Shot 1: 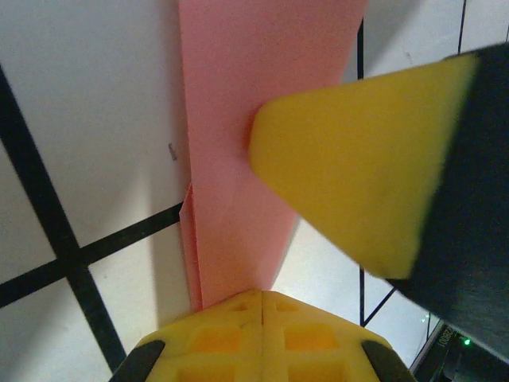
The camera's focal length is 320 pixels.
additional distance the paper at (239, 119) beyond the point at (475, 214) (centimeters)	3
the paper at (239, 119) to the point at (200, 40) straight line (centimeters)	2
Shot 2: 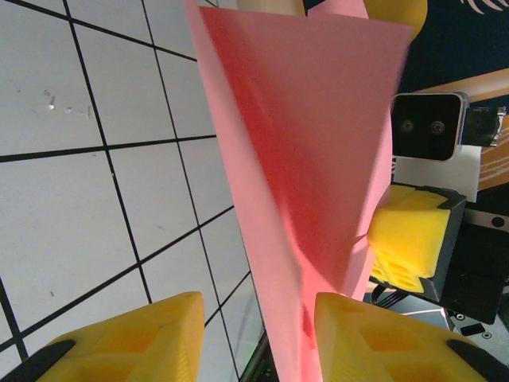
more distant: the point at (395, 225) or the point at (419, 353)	point at (395, 225)
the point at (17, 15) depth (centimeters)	20
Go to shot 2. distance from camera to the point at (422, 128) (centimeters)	20
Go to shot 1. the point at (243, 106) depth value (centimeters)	7
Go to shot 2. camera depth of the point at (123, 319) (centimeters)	7
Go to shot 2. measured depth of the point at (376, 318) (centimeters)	7
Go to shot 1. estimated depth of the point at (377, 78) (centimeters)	5
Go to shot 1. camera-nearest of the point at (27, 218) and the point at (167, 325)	point at (27, 218)
